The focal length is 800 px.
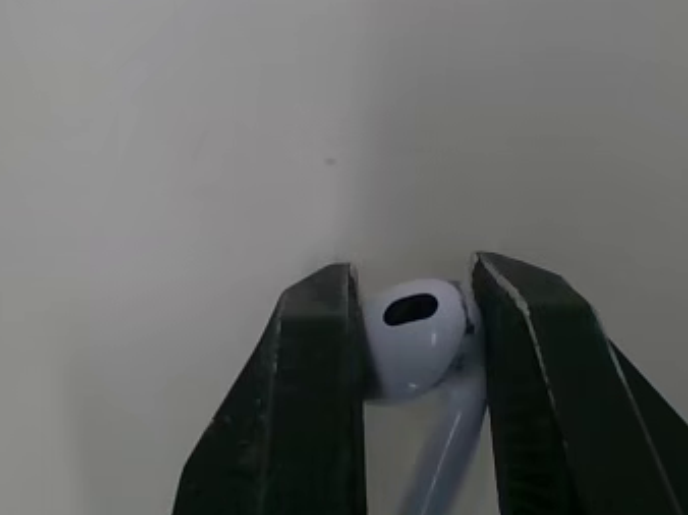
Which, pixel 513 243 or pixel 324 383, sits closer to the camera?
pixel 324 383

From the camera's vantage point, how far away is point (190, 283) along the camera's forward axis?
102 mm

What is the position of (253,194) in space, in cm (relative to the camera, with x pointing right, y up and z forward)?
(-1.1, 0.8, 9.9)

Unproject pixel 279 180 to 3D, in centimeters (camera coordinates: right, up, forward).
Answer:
(-0.8, 1.0, 9.9)

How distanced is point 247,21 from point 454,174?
0.104 feet

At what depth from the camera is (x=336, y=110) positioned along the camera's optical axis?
0.098 m

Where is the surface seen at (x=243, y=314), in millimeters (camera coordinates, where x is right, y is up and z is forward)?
(-13, -7, 103)

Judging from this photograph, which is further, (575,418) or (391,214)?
(391,214)

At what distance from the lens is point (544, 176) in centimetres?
9.8

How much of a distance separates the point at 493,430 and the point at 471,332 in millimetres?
12

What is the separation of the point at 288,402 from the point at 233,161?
0.124ft

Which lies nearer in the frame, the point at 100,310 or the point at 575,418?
the point at 575,418

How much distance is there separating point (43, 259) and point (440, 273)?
51 millimetres

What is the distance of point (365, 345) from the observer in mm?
90

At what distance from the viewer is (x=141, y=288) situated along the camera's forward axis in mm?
102

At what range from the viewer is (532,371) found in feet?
0.246

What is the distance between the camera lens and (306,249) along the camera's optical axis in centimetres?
10.1

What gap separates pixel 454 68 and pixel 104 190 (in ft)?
0.152

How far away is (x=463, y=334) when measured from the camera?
0.093m

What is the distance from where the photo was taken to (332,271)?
3.81 inches
